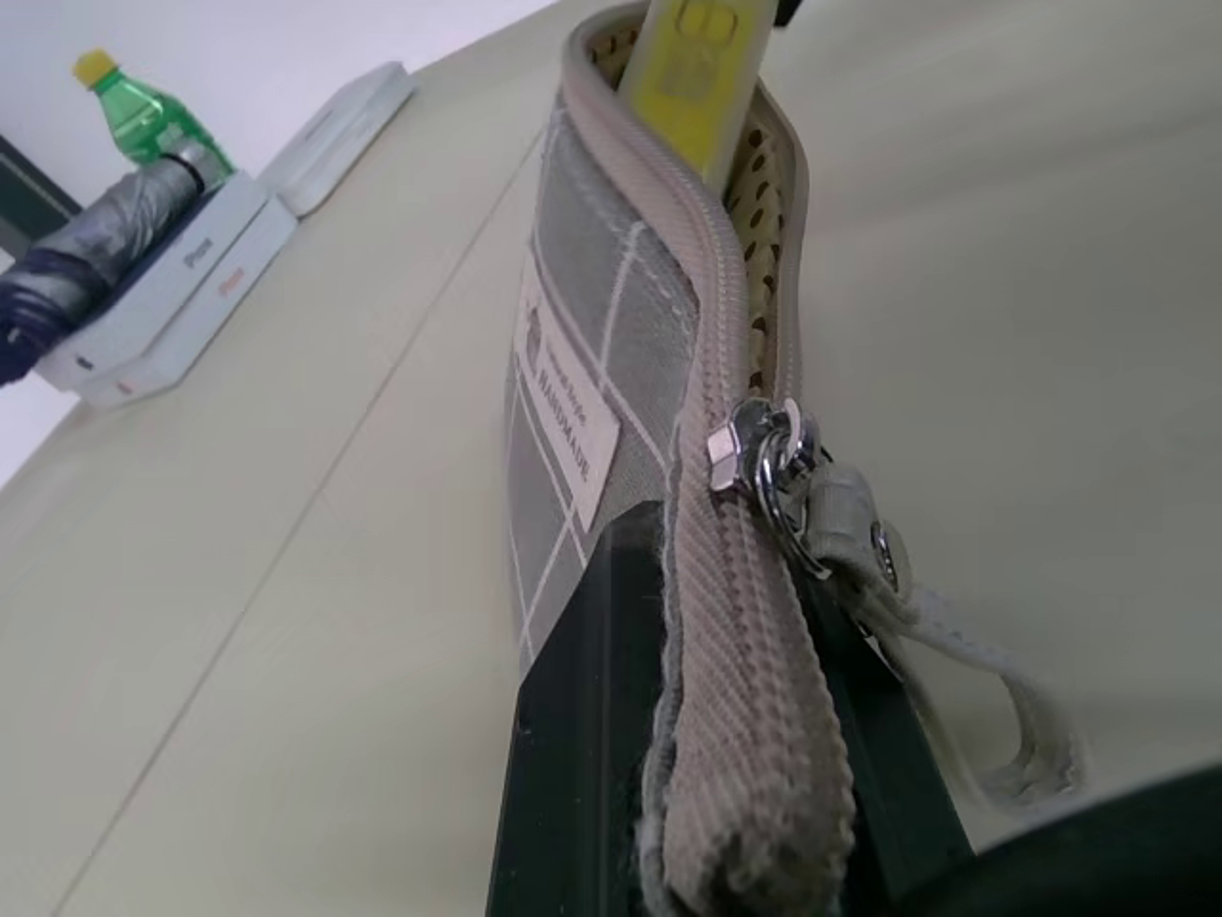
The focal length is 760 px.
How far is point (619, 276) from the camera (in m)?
0.117
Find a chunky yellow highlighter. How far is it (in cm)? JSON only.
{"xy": [694, 67], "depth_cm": 14.3}
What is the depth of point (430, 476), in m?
0.263
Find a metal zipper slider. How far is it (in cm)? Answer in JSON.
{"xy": [766, 449], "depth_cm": 7.0}
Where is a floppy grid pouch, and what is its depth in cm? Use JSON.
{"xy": [652, 390], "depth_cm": 10.7}
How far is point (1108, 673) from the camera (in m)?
0.112
